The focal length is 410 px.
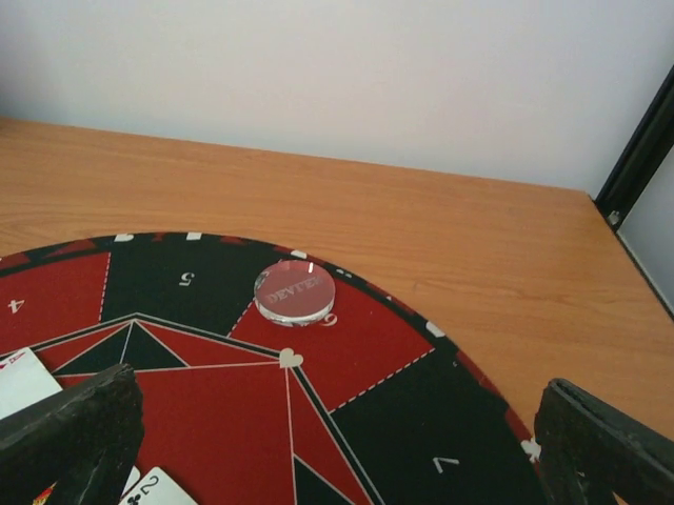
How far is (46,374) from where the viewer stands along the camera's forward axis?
242mm

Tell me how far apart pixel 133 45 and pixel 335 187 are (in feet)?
0.911

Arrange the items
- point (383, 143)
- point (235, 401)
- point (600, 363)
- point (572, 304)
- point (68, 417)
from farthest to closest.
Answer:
point (383, 143) → point (572, 304) → point (600, 363) → point (235, 401) → point (68, 417)

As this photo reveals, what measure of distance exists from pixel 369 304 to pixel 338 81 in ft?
0.894

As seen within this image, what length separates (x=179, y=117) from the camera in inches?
19.88

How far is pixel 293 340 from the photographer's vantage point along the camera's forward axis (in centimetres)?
28.1

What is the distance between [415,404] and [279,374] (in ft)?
0.282

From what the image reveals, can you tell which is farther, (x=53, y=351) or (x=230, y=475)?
(x=53, y=351)

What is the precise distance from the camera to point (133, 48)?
1.502 feet

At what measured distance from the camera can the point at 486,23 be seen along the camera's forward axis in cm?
40.6

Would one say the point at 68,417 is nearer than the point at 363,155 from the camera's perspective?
Yes

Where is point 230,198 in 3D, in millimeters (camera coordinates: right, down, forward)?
(-106, -52, 412)

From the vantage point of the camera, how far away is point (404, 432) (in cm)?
23.6

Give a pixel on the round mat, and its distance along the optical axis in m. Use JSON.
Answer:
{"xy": [421, 422], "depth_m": 0.242}

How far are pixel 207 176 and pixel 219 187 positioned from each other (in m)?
0.029

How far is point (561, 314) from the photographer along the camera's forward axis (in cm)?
32.3

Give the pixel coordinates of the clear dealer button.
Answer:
(295,291)

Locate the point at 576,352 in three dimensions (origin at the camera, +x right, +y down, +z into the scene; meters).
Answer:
(0.173, 0.074, 0.294)

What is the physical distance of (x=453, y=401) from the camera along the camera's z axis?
254mm
